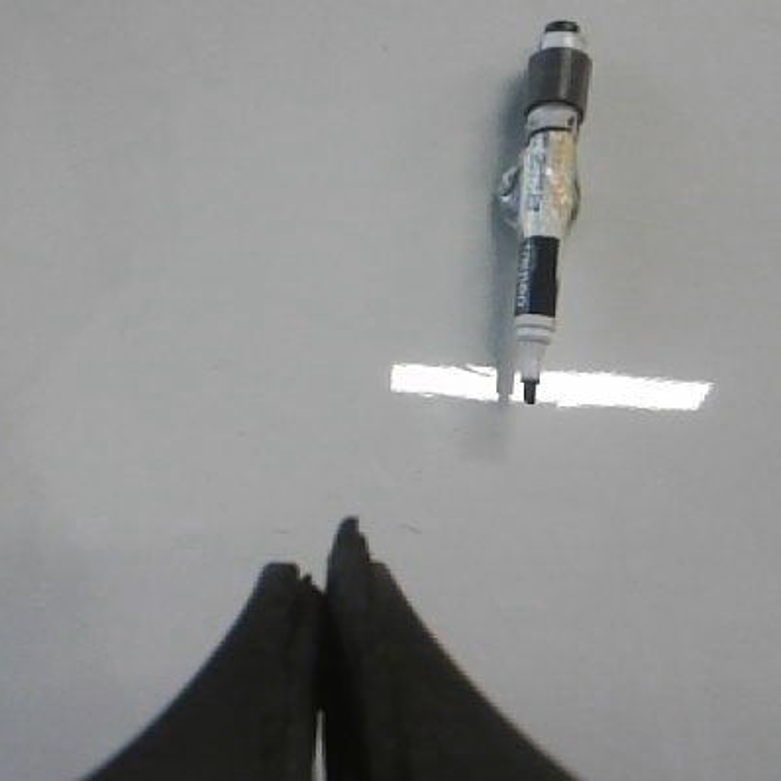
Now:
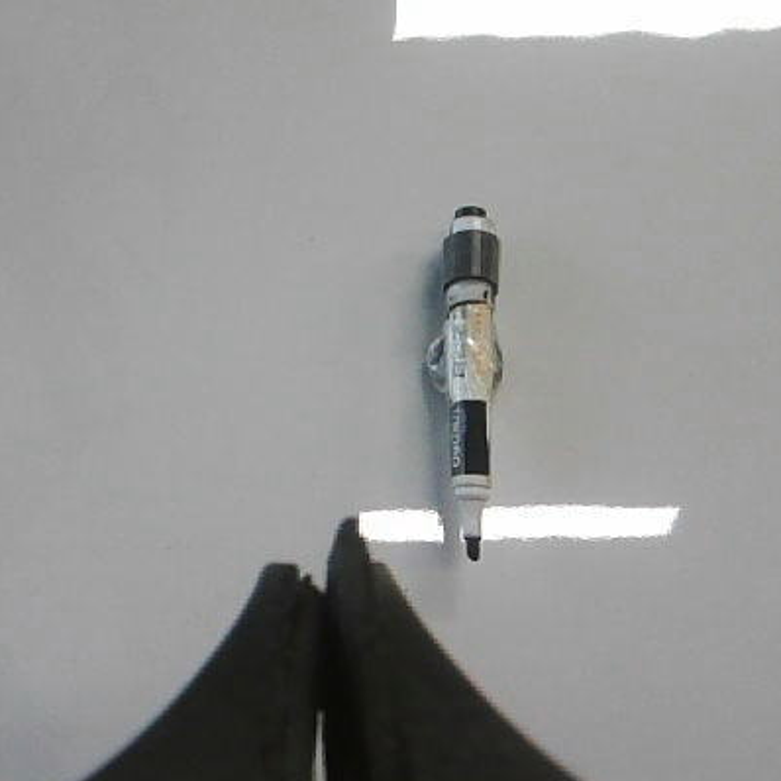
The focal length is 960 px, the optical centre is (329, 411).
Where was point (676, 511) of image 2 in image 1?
[747, 368]
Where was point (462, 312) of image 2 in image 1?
[543, 140]
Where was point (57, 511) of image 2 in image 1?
[103, 326]
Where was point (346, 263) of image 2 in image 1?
[419, 78]
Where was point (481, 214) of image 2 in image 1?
[574, 30]
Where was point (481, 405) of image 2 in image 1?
[554, 242]
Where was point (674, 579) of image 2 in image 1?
[736, 438]
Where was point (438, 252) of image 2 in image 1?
[523, 70]
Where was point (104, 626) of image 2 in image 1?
[148, 446]
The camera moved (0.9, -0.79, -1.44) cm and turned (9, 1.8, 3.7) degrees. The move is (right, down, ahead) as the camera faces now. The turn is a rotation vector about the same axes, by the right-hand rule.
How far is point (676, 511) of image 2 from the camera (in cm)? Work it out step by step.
Same point in image 1: (747, 368)
Lens distortion: small
Corrected for the turn = (747, 368) rotated by (-9, -1.8, -3.7) degrees = (714, 493)
Disparity in x = 714 − 676 = 38 px
Pixels from centre = 714 − 329 = 385 px
Depth = (focal length × move right − pixels from centre × move ahead) / disparity = (960 × 0.9 − 385 × (-1.44)) / 38 = (864 − (-554.4)) / 38 = 1418.4 / 38 = 37.3 cm
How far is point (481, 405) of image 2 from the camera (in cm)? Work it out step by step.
Same point in image 1: (554, 242)
Lens distortion: small
Corrected for the turn = (554, 242) rotated by (-9, -1.8, -3.7) degrees = (513, 382)
Disparity in x = 513 − 481 = 32 px
Pixels from centre = 513 − 329 = 184 px
Depth = (focal length × move right − pixels from centre × move ahead) / disparity = (960 × 0.9 − 184 × (-1.44)) / 32 = (864 − (-264.96)) / 32 = 1128.96 / 32 = 35.3 cm
